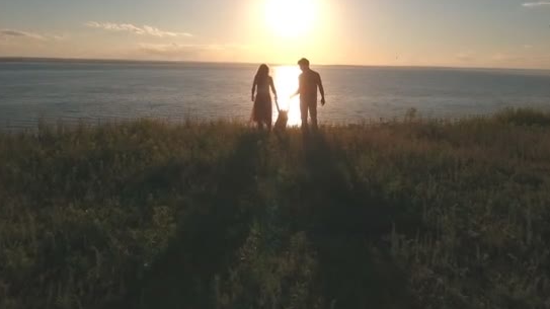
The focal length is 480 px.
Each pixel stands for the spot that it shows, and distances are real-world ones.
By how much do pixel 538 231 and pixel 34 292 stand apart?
19.5 ft

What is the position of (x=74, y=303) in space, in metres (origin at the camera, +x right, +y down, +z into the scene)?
(-1.86, 1.38, 4.45)

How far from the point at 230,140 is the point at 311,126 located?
3155mm

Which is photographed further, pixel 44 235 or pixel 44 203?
pixel 44 203

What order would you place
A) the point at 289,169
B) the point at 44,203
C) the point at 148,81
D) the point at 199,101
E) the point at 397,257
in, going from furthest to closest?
1. the point at 148,81
2. the point at 199,101
3. the point at 289,169
4. the point at 44,203
5. the point at 397,257

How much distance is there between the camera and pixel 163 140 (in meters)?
11.1

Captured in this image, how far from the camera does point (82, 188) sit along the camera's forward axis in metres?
7.72

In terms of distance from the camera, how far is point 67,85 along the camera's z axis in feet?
179

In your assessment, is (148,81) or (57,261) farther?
(148,81)

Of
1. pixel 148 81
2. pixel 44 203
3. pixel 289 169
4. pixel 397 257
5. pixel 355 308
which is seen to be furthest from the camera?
pixel 148 81

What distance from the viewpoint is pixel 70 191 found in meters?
7.63

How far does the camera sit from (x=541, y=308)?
4.41 metres

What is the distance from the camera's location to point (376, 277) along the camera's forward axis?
5.04 meters

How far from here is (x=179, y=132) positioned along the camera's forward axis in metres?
12.0

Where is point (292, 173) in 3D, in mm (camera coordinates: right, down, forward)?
(305, 340, 8438)

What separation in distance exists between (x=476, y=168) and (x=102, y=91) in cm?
4252

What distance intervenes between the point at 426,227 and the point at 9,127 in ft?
62.8

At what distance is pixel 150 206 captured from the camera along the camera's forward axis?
7020mm

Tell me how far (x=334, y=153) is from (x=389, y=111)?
23388 millimetres

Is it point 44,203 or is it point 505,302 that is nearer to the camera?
point 505,302

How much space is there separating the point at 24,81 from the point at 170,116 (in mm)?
42493

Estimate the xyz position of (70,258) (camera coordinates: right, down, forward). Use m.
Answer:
(-2.20, 1.12, 5.17)

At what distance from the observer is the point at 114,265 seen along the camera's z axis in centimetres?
507
